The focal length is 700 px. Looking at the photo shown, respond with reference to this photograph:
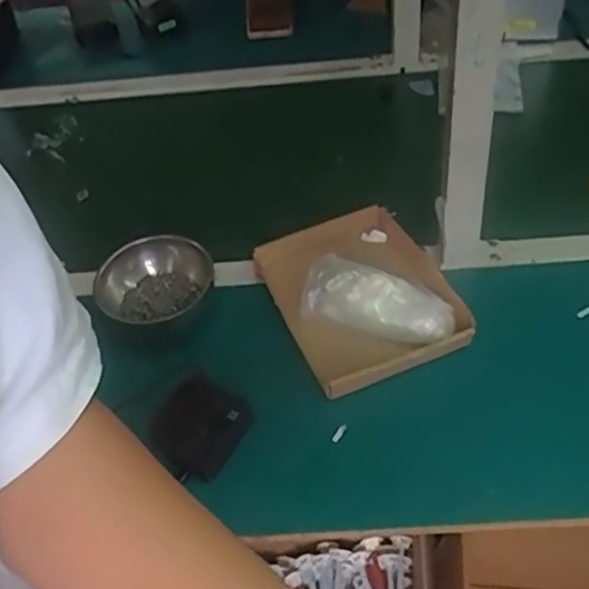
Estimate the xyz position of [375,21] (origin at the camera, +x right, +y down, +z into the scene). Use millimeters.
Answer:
(152, -511, 1300)

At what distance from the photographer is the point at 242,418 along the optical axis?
0.666 meters

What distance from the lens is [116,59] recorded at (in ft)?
4.284

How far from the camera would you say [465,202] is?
759 millimetres

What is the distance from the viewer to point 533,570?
1.296m

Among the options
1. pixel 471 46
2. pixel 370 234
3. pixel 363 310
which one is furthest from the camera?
pixel 370 234

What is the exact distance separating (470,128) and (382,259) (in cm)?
22.1

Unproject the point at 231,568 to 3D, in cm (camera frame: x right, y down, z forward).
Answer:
(-2.6, 11.3, 28.9)

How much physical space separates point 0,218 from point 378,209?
57.3 cm

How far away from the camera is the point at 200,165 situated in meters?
1.316

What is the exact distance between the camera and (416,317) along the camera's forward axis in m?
0.711

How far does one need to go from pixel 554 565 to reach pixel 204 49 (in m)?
1.164

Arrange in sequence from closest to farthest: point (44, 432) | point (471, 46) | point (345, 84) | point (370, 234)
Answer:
point (44, 432), point (471, 46), point (370, 234), point (345, 84)

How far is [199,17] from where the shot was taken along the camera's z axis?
4.395 feet

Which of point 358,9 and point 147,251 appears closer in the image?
point 147,251

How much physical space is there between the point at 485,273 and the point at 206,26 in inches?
31.90

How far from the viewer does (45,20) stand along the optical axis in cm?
143.4

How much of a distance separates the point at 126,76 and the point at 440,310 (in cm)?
83.4

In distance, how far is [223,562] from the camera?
29.2 centimetres

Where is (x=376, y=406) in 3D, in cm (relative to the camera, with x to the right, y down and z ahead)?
(9.8, 13.4, 82.7)

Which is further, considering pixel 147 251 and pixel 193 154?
pixel 193 154

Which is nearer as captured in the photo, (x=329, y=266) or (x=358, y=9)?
(x=329, y=266)

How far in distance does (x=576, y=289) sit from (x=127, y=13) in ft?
3.432
